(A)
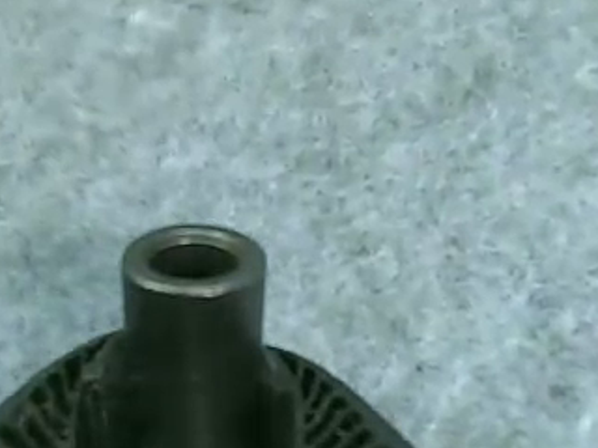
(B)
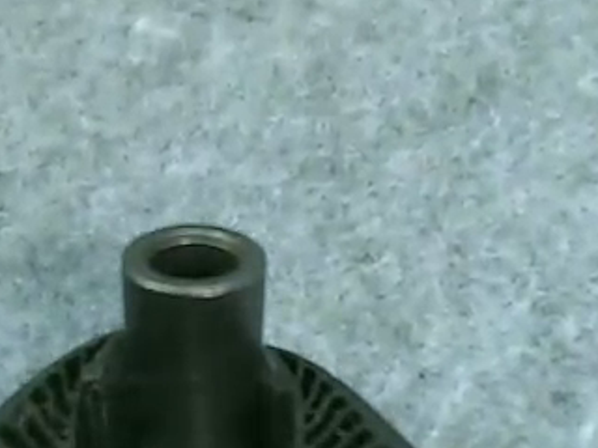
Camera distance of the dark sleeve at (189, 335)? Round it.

4 inches

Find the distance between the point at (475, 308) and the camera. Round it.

6 inches

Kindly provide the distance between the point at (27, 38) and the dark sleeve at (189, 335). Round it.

4 inches

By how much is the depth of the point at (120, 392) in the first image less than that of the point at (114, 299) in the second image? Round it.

2 inches

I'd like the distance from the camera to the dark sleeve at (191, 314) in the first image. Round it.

4 inches

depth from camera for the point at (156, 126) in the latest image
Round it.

6 inches

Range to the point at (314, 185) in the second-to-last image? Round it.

6 inches

